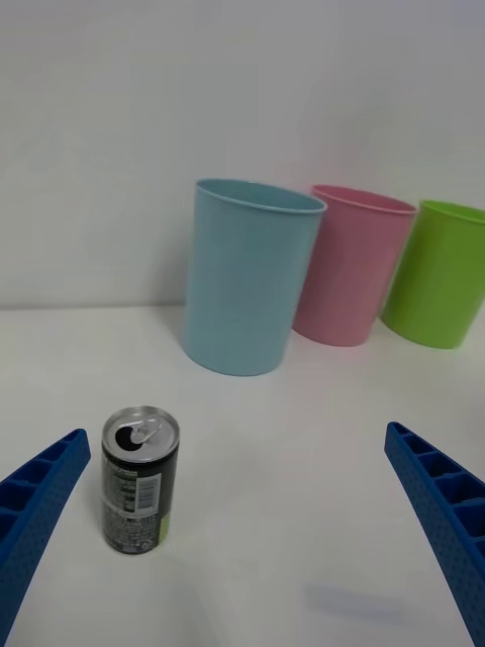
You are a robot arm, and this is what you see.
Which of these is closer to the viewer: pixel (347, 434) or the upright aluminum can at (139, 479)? the upright aluminum can at (139, 479)
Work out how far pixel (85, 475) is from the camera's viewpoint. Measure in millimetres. approx. 354 millimetres
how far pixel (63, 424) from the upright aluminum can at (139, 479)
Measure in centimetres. approx. 19 centimetres
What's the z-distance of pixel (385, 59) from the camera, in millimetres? approx. 591 millimetres
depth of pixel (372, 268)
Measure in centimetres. approx. 58 centimetres
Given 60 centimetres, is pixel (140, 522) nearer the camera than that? yes
